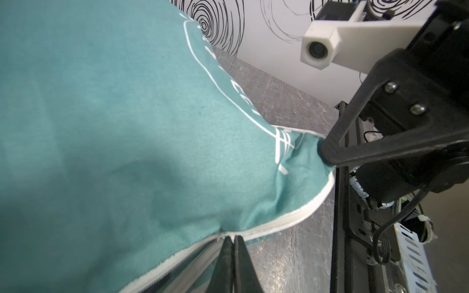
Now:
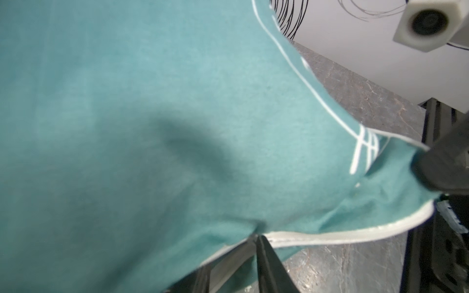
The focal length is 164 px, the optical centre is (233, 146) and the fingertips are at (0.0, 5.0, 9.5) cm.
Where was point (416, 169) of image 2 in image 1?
[320, 153]
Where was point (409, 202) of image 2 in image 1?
[322, 177]
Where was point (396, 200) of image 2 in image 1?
[314, 177]
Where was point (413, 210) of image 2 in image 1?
[325, 182]
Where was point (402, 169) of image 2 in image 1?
[313, 154]
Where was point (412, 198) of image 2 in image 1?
[322, 173]
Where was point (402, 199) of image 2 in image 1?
[317, 175]
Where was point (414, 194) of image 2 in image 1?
[323, 171]
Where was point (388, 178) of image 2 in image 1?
[304, 162]
